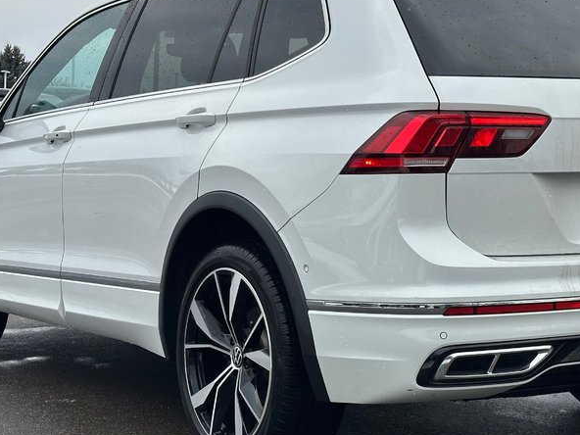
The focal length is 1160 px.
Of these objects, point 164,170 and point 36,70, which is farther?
point 36,70

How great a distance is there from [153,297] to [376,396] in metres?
1.32

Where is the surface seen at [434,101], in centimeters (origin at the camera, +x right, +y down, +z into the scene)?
(42, -34, 335)

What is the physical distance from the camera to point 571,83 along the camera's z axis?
11.6ft

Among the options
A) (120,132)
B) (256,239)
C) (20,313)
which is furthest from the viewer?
(20,313)

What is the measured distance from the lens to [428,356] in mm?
3261

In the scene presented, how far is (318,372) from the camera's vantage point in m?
3.54

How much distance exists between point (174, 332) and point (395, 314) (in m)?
1.34

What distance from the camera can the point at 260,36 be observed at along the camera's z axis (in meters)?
4.19

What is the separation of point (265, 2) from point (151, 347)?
4.55 ft

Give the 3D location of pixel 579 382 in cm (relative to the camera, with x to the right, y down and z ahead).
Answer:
(87, 50, 343)

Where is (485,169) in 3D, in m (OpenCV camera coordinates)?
(0.57, -0.14, 3.36)

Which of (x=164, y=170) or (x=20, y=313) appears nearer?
(x=164, y=170)

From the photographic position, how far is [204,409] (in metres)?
4.24

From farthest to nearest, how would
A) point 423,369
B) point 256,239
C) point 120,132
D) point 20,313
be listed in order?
point 20,313
point 120,132
point 256,239
point 423,369

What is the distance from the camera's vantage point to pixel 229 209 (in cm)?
390

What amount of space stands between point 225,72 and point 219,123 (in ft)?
0.85

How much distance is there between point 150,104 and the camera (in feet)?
15.1

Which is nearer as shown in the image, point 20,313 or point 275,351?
point 275,351

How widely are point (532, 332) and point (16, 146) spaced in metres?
3.15

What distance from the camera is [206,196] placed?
405 centimetres

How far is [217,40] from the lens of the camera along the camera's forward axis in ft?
14.6

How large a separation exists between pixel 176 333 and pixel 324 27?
1312mm
